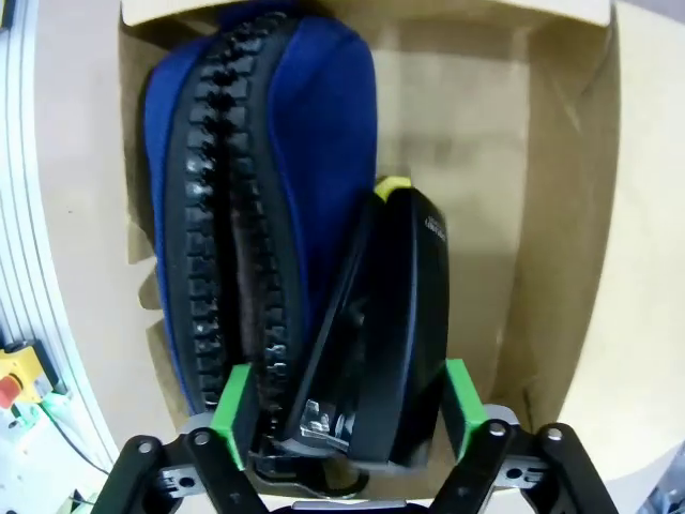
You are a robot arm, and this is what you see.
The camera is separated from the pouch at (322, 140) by 13.6 centimetres.
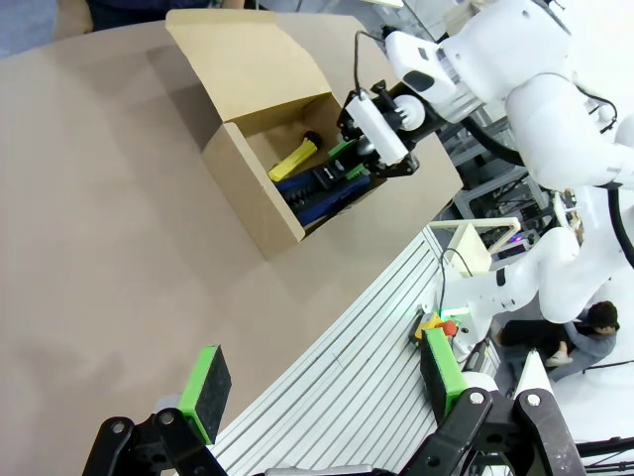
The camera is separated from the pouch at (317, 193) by 48.6 centimetres.
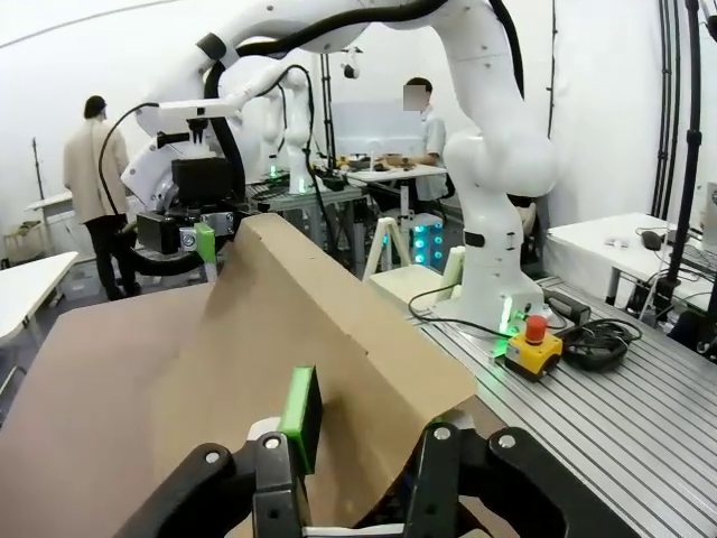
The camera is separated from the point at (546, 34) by 229.6 centimetres.
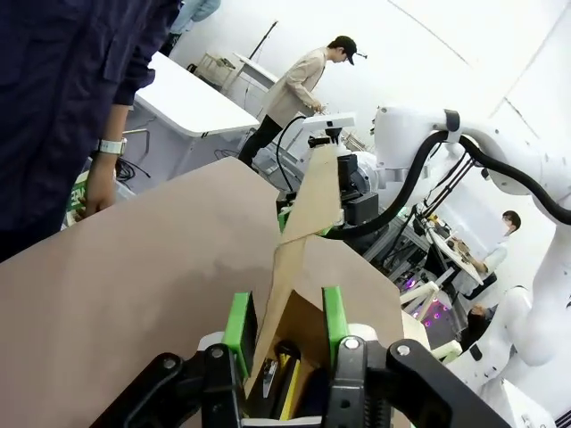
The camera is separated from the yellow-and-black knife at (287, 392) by 34.8 centimetres.
